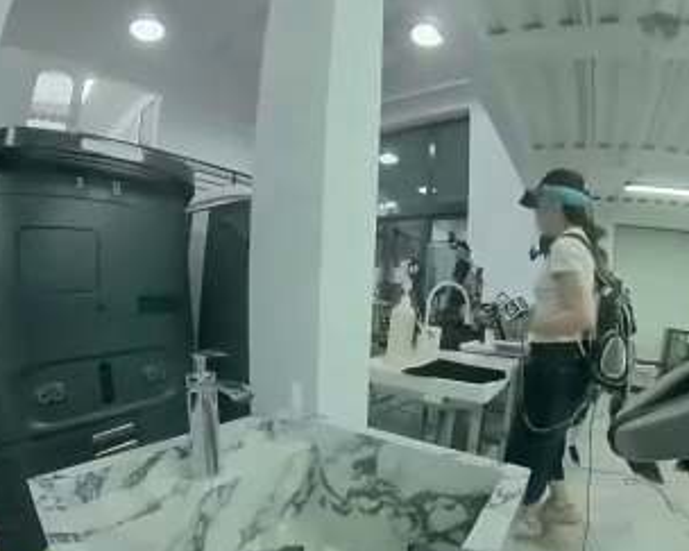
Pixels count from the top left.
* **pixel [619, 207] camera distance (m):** 4.11
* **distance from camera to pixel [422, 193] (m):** 4.91
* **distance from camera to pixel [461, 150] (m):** 4.65
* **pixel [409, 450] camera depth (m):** 0.43
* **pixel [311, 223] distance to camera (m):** 0.73
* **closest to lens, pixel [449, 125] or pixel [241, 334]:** pixel [241, 334]
